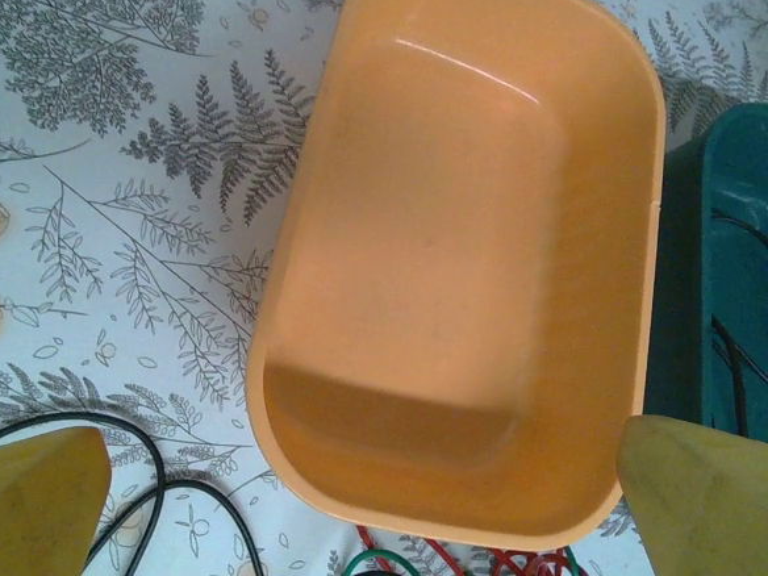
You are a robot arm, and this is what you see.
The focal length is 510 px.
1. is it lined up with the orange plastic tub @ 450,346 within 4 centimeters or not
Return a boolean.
False
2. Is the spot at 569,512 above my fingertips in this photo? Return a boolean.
False.
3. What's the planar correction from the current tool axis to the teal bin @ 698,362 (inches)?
Move 6.0 inches right and 2.6 inches down.
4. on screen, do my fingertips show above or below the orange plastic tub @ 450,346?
In the picture, the fingertips are below the orange plastic tub @ 450,346.
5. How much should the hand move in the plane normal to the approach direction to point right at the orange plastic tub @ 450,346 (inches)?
You'd move 1.9 inches right and 3.1 inches down.
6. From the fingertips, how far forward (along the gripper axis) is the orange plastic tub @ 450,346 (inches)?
The orange plastic tub @ 450,346 is 5.7 inches ahead.
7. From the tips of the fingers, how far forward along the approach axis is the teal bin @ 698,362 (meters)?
Estimated 0.114 meters.
